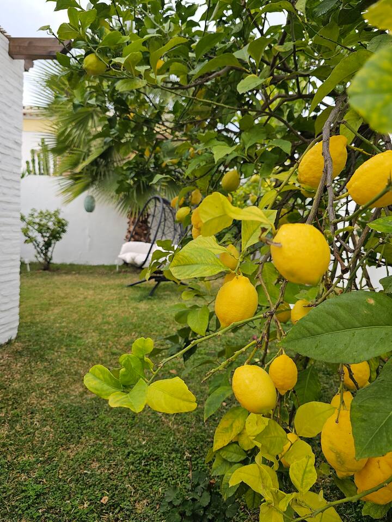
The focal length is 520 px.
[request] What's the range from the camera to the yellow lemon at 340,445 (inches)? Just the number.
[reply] 25.9
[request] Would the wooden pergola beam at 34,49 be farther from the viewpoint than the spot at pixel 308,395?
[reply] yep
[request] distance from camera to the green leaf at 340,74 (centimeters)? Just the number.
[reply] 67.9
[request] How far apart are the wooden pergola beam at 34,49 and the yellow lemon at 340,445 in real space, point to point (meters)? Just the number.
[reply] 3.355
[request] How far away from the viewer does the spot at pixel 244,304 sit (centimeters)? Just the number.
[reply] 71.3
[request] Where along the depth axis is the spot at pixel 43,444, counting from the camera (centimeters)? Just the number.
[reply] 226.4
